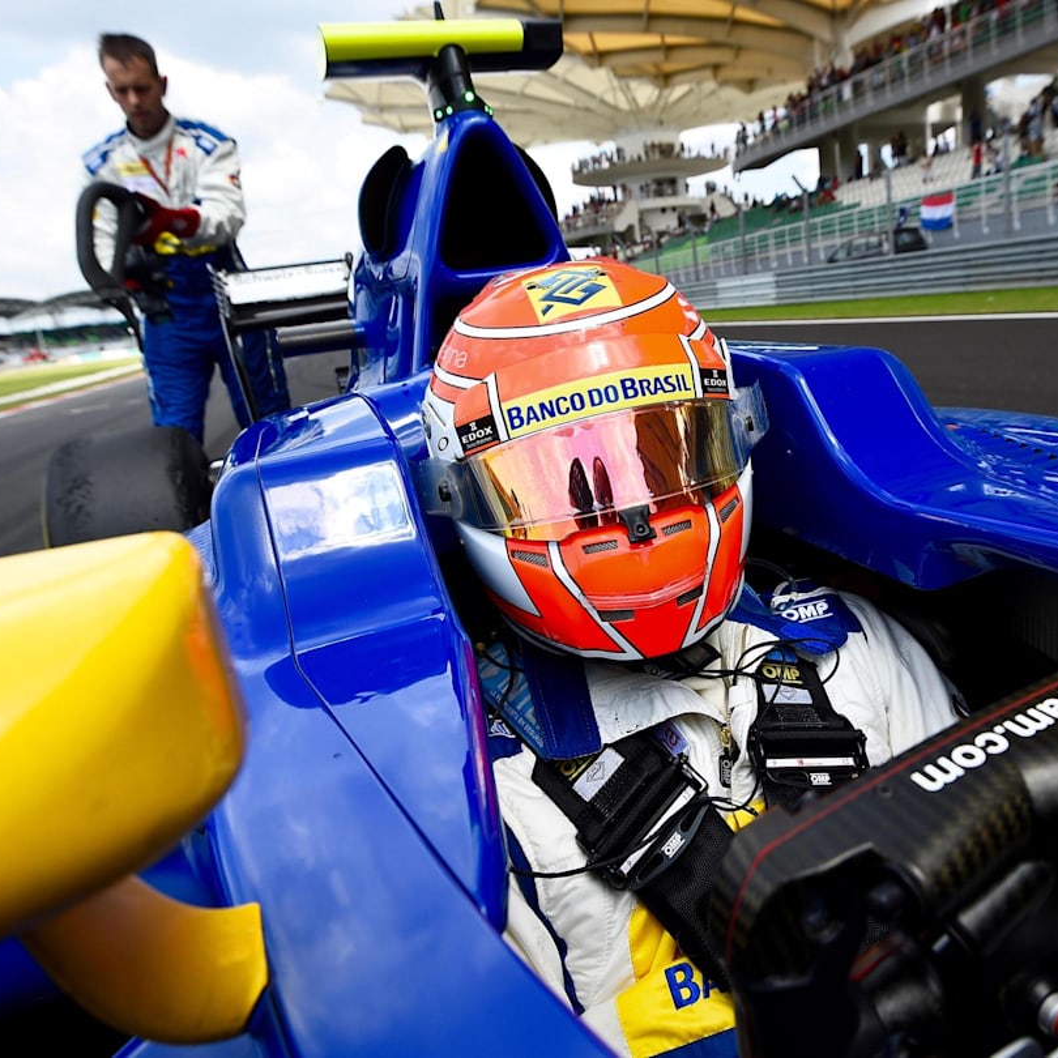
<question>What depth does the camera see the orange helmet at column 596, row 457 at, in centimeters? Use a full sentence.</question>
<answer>The orange helmet at column 596, row 457 sits 79.3 cm from the camera.</answer>
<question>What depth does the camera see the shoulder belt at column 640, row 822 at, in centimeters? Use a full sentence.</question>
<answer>The shoulder belt at column 640, row 822 sits 77.1 cm from the camera.</answer>
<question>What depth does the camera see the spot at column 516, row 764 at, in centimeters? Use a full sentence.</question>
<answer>The spot at column 516, row 764 sits 79.8 cm from the camera.</answer>
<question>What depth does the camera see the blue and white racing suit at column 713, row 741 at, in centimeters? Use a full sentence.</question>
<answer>The blue and white racing suit at column 713, row 741 sits 83.7 cm from the camera.</answer>
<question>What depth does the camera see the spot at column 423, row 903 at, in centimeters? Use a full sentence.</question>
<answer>The spot at column 423, row 903 sits 55.2 cm from the camera.</answer>
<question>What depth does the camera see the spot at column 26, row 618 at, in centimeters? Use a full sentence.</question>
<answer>The spot at column 26, row 618 sits 39.0 cm from the camera.</answer>
